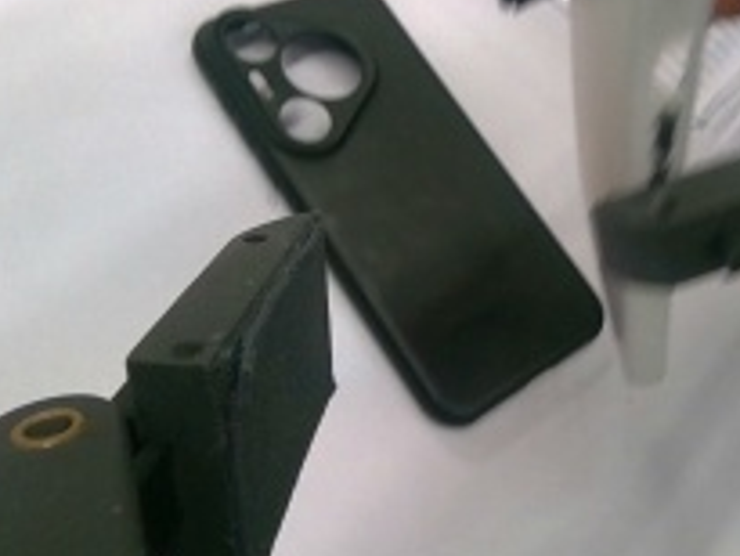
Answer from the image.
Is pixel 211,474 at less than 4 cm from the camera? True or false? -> False.
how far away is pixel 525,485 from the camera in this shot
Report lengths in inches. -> About 9.7 in.
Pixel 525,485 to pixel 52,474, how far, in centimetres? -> About 19.9 cm.
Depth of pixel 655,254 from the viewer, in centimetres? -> About 12.7 cm.
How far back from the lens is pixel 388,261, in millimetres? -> About 256 mm.
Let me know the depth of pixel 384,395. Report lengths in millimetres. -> About 247 mm.
